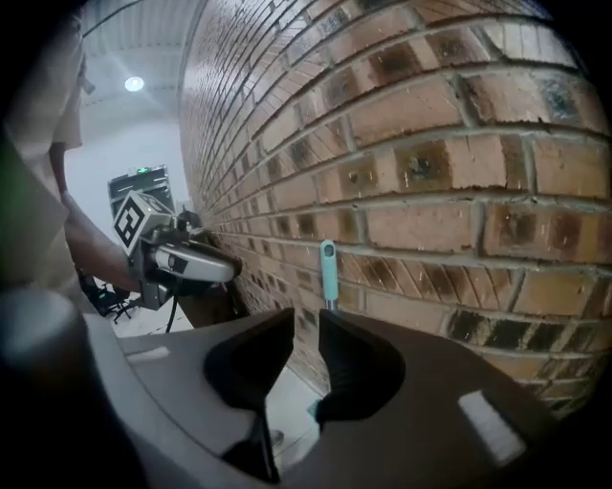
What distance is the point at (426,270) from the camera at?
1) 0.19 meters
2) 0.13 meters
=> 2) 0.13 meters
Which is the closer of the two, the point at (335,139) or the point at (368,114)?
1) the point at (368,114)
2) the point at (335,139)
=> 1) the point at (368,114)
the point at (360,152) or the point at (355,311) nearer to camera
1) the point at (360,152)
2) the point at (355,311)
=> 1) the point at (360,152)
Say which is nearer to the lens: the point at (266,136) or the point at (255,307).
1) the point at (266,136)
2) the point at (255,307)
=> 1) the point at (266,136)
